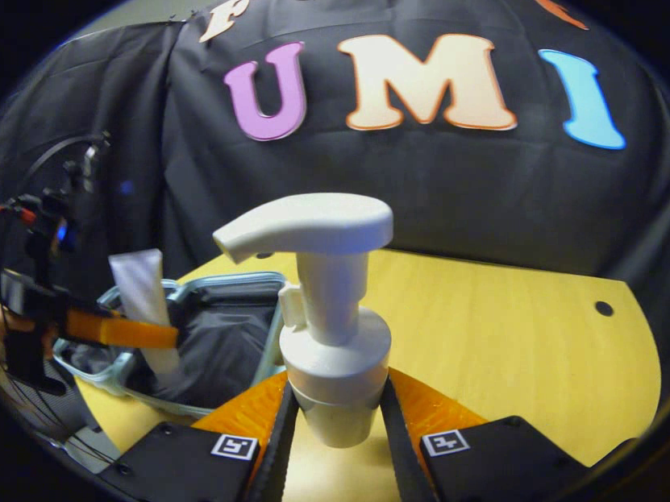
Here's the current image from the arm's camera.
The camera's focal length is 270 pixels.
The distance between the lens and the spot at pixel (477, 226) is 49.7 centimetres.
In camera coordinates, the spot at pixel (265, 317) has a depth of 41.6 centimetres.
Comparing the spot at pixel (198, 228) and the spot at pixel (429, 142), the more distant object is the spot at pixel (198, 228).
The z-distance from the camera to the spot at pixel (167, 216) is 83.2 centimetres.
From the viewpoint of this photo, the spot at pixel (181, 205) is 81.7 centimetres away.
